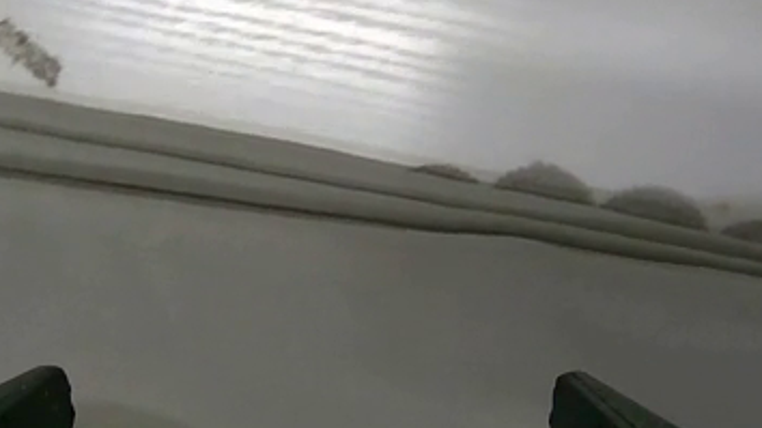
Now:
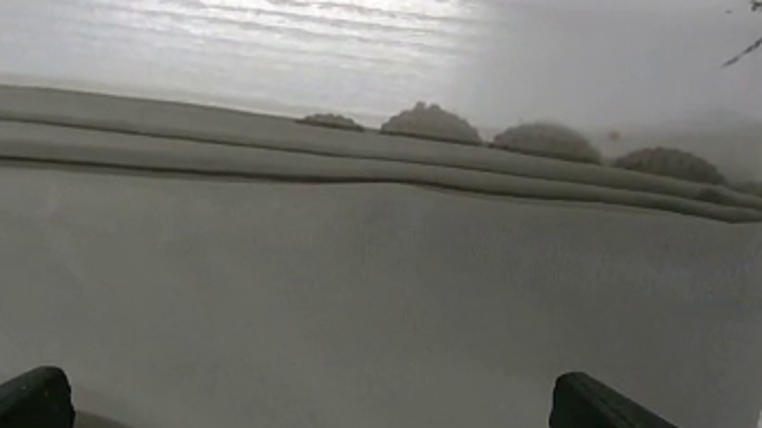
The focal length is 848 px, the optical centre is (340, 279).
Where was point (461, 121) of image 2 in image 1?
[578, 181]
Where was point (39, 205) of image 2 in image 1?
[140, 233]
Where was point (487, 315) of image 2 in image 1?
[589, 368]
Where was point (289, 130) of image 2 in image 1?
[400, 176]
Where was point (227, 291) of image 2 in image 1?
[325, 330]
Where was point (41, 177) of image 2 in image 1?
[148, 205]
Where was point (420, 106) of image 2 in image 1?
[538, 164]
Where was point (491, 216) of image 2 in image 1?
[608, 274]
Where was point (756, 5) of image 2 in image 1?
out of view
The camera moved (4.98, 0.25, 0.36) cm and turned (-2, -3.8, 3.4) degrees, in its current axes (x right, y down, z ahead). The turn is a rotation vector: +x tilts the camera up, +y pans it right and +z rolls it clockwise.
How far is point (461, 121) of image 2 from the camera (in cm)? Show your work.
Match in image 1: (578, 181)
Lens distortion: small
With the camera's turn undone = (578, 181) rotated by (2, 3.8, -3.4) degrees = (634, 132)
Parallax in x = 634 - 461 = 173 px
Pixels from centre = 634 - 340 = 294 px
Depth = (focal length * move right - pixels from centre * move ahead) / parallax = (848 * 4.98 - 294 * 0.36) / 173 = (4223.04 - 105.84) / 173 = 4117.2 / 173 = 23.8 cm
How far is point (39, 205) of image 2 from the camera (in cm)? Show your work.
Match in image 1: (140, 233)
Lens distortion: small
With the camera's turn undone = (140, 233) rotated by (2, 3.8, -3.4) degrees = (195, 214)
Parallax in x = 195 - 39 = 156 px
Pixels from centre = 195 - 340 = -145 px
Depth = (focal length * move right - pixels from centre * move ahead) / parallax = (848 * 4.98 - (-145) * 0.36) / 156 = (4223.04 - (-52.2)) / 156 = 4275.24 / 156 = 27.4 cm
